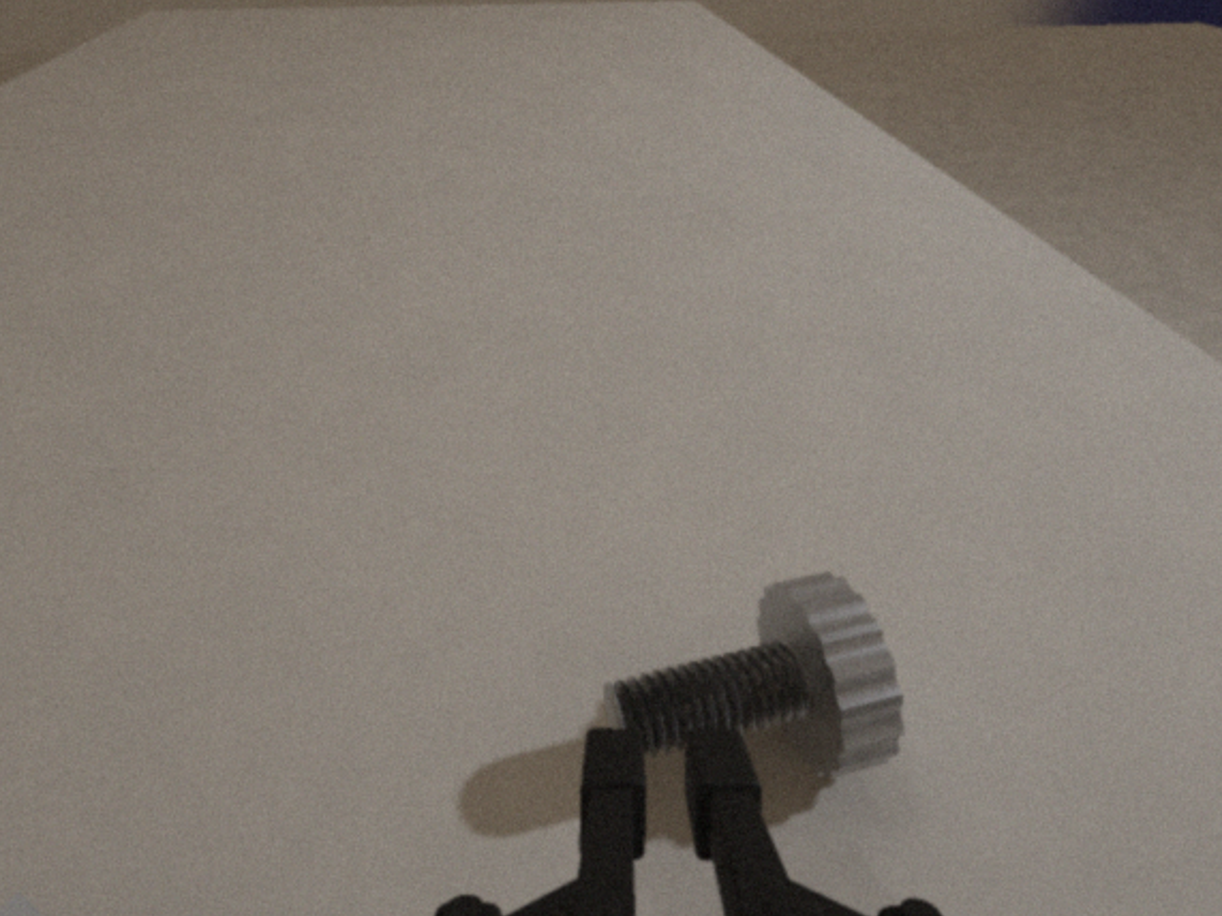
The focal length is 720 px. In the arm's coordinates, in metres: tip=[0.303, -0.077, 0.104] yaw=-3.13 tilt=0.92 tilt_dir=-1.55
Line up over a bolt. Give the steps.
Bolt: at (782, 679)
Where the gripper would land if it went straight down: (654, 876)
Offset right in the picture: about 0.031 m
Offset up in the picture: about 0.033 m
Picture right, in the arm's axes = (cos(yaw), sin(yaw)) = (cos(-3.13), sin(-3.13)) = (-1.000, -0.012)
Picture up, in the arm's axes = (-sin(yaw), cos(yaw)) = (0.012, -1.000)
Move = offset right * picture right + offset up * picture up = 0.031 * (-1.000, -0.012) + 0.033 * (0.012, -1.000) = (-0.031, -0.033) m
Goal = tip + move = (0.303, -0.077) + (-0.031, -0.033) = (0.272, -0.110) m
Length of the move = sqrt((-0.031)^2 + (-0.033)^2) = 0.045 m
Lined up already (within 0.02 m)? 0.045 >= 0.02, so no
